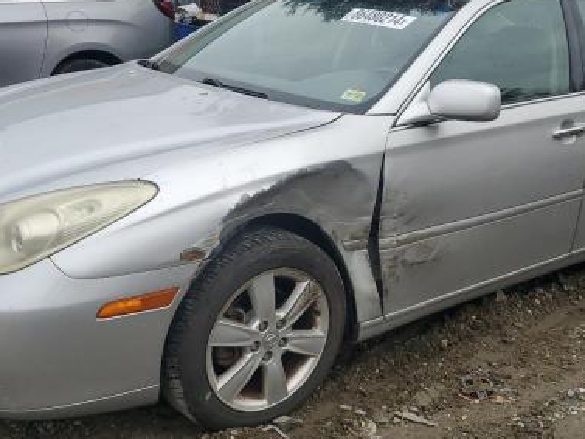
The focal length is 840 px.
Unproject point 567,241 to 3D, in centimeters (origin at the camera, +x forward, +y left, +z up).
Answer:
(391, -130, -10)

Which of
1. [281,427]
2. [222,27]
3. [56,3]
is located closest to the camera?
[281,427]

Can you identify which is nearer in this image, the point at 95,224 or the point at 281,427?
the point at 95,224

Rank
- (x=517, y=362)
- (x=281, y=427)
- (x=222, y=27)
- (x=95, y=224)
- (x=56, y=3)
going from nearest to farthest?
(x=95, y=224) < (x=281, y=427) < (x=517, y=362) < (x=222, y=27) < (x=56, y=3)

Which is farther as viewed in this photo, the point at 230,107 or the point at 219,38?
the point at 219,38

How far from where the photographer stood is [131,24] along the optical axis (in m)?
6.99

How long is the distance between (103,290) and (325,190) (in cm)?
88

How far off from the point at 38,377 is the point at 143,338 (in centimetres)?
33

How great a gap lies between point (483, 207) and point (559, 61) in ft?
3.00

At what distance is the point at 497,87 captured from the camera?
3.39m

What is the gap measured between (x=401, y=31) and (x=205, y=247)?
4.74 ft

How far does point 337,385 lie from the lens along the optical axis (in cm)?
333

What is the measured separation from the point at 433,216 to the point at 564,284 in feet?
4.86

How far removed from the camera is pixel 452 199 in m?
3.31

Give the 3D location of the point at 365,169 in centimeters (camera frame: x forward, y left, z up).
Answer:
(305, -27, 18)

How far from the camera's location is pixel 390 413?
315 cm

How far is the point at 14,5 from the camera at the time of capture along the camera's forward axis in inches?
257

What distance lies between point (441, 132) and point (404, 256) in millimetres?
505

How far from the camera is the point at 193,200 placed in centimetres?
265

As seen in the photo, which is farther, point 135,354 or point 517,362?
point 517,362

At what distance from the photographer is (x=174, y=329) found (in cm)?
268

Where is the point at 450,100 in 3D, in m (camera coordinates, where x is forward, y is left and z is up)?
(3.07, -0.58, 0.44)

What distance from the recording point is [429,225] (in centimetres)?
327
